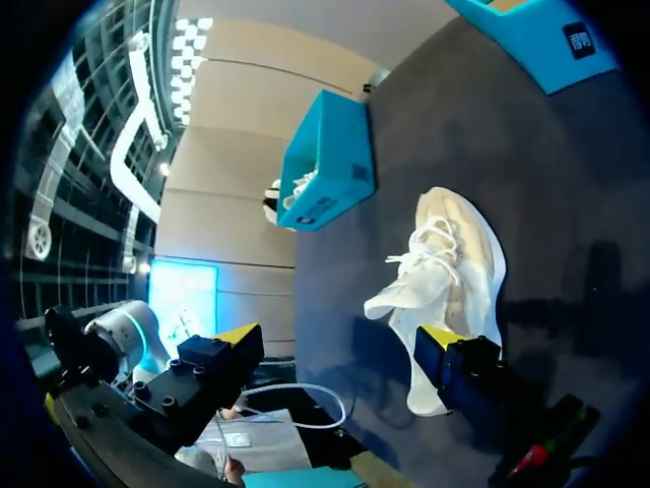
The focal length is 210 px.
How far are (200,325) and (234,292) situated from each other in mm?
467

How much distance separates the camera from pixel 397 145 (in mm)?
402

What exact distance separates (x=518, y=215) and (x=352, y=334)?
43.5cm

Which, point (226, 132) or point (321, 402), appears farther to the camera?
point (226, 132)

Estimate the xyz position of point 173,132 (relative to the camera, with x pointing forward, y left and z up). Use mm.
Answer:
(3499, 4145, 2926)

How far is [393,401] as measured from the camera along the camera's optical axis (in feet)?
1.110

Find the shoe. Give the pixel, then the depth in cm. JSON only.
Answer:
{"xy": [447, 264], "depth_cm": 18.8}

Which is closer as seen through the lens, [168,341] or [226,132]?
[168,341]

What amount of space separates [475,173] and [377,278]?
27.8cm

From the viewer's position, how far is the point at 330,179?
417 millimetres

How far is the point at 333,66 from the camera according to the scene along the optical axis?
5.250 feet

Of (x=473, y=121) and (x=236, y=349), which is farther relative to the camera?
(x=473, y=121)

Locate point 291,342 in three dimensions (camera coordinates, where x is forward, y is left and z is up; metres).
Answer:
(1.979, 0.478, -0.925)

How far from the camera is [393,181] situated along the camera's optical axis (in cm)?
41.2

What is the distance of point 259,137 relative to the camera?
2014 mm

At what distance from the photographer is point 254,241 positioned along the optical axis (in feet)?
6.319

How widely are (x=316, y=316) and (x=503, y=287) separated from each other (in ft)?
1.957

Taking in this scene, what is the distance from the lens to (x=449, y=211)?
9.23 inches
